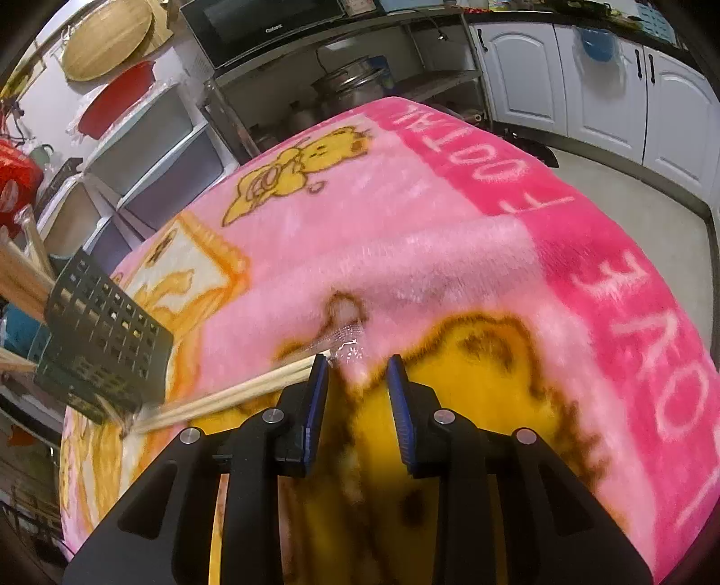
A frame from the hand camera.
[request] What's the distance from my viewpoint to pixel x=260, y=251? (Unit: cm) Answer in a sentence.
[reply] The distance between the lens and pixel x=260, y=251 is 22.1 centimeters.
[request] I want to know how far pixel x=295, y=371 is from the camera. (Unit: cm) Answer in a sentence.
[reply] The camera sees pixel x=295, y=371 at a depth of 13.5 centimeters.
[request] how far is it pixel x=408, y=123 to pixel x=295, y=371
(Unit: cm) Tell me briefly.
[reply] Straight-line distance, pixel x=408, y=123 to pixel x=295, y=371: 29.1 centimeters.
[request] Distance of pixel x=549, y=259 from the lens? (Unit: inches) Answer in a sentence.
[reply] The camera sees pixel x=549, y=259 at a depth of 4.3 inches.
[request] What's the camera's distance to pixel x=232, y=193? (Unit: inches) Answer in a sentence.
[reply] The estimated depth of pixel x=232, y=193 from the camera is 14.4 inches.
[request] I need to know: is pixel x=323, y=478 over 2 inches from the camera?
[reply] yes
